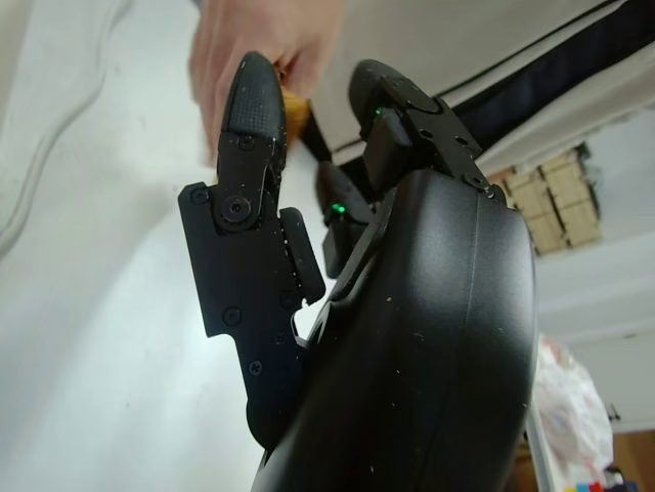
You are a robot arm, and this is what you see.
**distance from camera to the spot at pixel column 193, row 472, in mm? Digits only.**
188

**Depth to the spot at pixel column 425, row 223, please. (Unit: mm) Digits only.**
66

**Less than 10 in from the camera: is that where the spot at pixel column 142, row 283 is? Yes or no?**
yes

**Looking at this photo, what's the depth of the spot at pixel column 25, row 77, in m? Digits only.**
0.194

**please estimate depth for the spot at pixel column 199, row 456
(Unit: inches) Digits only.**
7.7

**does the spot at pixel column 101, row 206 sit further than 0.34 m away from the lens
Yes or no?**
no

